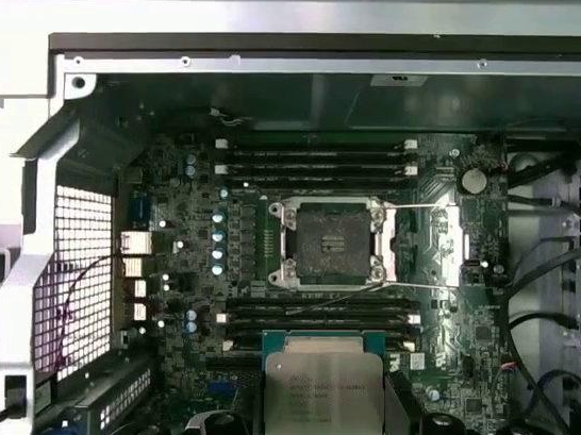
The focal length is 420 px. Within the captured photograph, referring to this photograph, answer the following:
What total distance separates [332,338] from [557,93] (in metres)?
0.193

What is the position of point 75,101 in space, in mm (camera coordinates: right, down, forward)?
(-102, -55, 201)

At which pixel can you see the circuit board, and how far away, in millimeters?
[172, 229], 342 millimeters

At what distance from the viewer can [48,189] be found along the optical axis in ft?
0.688

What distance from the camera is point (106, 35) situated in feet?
0.641

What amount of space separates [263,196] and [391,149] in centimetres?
10.9

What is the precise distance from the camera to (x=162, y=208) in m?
0.343

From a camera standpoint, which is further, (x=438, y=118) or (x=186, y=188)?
(x=186, y=188)

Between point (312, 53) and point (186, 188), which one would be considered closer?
point (312, 53)

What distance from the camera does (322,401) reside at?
0.149m

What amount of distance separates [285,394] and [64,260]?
0.160 meters

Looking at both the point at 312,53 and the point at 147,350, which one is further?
the point at 147,350

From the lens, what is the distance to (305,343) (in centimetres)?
15.5

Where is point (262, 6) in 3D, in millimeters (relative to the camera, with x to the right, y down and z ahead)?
(-25, -184, 371)

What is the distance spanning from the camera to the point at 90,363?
0.899 feet

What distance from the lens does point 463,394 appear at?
33.5cm

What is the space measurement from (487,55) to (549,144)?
20.9 cm

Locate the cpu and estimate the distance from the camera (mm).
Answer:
(322, 405), 149 mm

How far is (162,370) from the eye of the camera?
338 millimetres
